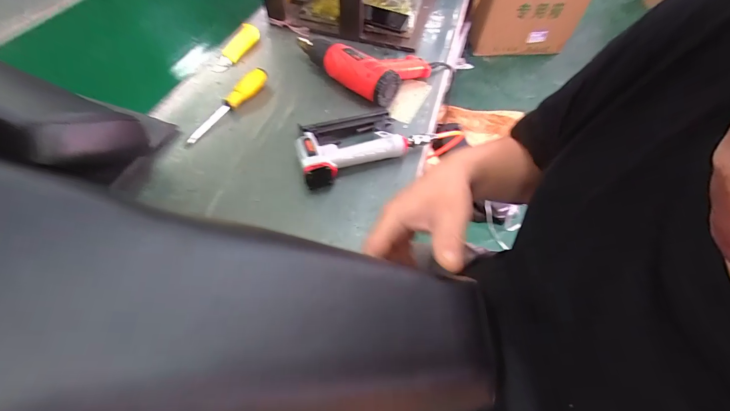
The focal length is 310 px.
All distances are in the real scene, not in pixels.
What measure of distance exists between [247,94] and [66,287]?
557 mm

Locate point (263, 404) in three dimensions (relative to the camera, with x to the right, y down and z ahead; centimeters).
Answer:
(-5.7, 11.0, 17.1)

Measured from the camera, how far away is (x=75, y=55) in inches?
39.16

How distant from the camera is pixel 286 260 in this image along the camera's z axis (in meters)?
0.207

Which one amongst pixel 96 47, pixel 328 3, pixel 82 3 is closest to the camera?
pixel 328 3

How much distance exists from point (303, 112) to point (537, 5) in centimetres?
188.9

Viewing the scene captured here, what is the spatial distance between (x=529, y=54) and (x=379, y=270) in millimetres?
2460

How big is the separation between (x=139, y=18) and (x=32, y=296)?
1.282m

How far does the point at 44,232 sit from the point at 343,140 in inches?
17.93

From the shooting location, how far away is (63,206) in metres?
0.177

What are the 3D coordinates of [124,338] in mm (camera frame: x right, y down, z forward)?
(-122, 67, 156)

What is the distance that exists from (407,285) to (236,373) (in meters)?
0.118

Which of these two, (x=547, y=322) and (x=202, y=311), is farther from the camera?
(x=547, y=322)

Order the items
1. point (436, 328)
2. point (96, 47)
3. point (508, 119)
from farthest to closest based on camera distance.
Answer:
point (508, 119) → point (96, 47) → point (436, 328)

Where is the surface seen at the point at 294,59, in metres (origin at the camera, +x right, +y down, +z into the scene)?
(-0.171, -0.353, 0.744)

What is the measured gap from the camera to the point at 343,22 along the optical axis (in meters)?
0.781

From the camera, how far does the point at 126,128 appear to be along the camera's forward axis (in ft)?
1.434

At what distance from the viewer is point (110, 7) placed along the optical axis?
958mm

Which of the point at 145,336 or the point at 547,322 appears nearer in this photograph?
the point at 145,336

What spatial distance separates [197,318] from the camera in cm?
17.1

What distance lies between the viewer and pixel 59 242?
166mm

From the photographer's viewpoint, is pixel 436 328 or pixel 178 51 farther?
pixel 178 51

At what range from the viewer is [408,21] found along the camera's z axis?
0.776 m
